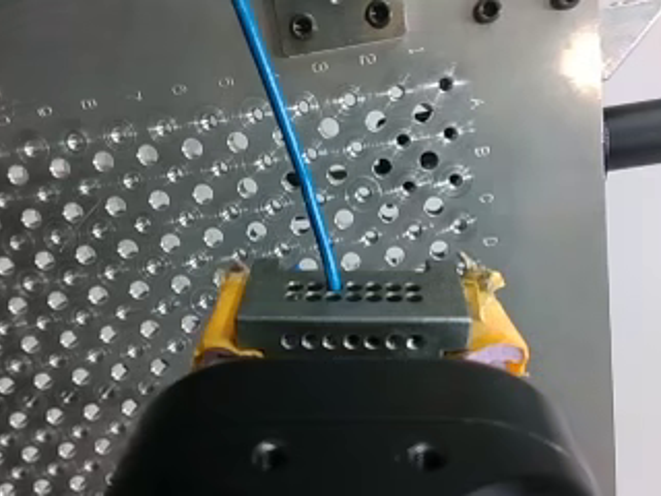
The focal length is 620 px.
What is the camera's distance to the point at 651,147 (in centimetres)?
29.1

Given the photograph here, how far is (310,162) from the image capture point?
283 mm

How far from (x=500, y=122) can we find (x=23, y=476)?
0.296 metres

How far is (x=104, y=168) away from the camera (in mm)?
283

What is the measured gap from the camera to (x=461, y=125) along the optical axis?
28.0 centimetres

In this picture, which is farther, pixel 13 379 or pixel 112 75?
pixel 13 379

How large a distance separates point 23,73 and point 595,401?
309mm

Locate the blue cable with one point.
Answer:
(288, 135)

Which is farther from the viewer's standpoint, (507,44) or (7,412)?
(7,412)

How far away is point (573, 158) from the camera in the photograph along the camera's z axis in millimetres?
278

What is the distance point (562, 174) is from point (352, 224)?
9.9cm

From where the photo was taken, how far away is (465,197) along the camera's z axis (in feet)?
0.946

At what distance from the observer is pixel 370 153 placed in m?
0.284

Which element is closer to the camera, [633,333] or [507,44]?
[507,44]

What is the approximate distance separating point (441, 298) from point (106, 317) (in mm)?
229

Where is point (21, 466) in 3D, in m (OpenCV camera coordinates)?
(-0.159, 0.112, 0.325)

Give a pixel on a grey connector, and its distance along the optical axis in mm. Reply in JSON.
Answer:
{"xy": [368, 329], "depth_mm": 111}

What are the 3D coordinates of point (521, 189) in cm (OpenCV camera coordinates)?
(8.8, -2.7, 28.5)

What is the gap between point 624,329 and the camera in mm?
313
